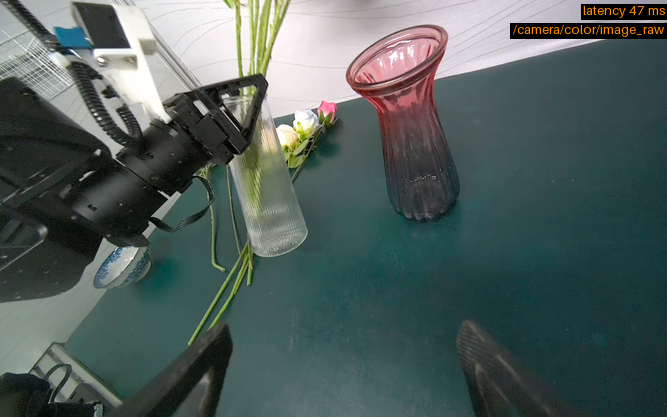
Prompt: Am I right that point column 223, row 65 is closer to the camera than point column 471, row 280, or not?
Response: No.

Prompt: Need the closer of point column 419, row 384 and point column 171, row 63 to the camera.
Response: Point column 419, row 384.

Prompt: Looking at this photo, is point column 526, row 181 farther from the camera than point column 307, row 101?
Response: No.

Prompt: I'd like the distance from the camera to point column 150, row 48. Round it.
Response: About 23 cm.

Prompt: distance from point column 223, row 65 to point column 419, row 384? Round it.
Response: About 94 cm.

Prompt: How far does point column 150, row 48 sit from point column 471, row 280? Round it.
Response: About 42 cm.

